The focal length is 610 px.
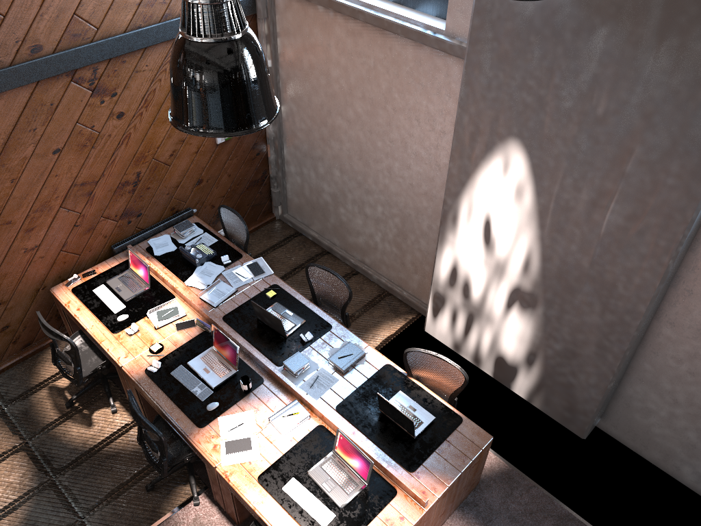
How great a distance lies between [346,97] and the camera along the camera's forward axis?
616 cm

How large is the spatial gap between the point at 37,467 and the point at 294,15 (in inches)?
194

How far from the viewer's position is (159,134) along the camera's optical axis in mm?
6247

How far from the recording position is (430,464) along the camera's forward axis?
4706 mm

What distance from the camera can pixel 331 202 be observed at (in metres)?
7.23

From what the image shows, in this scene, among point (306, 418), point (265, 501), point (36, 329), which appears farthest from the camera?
point (36, 329)

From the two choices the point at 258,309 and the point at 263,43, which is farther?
the point at 263,43

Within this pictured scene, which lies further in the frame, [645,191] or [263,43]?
[263,43]

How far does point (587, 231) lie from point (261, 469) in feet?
9.95

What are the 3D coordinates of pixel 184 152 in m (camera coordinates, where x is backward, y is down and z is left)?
(-6.58, -1.20, 1.80)

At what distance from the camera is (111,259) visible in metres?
6.39

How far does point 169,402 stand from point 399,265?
296cm

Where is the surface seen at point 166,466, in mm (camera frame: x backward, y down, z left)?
(-4843, 1625, 1472)

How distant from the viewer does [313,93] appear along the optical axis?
651 centimetres

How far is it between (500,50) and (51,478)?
5127 mm

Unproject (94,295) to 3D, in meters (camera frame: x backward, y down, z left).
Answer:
(-5.98, 0.32, 2.53)

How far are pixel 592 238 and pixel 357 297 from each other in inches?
125

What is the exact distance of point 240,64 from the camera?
7.22 feet

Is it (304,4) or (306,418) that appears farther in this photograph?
(304,4)

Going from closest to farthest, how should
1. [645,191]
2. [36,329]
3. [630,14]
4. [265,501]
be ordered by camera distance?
[630,14], [645,191], [265,501], [36,329]

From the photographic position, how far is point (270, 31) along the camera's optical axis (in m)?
6.43

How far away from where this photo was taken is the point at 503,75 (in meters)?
4.37

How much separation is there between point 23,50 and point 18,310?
255 centimetres
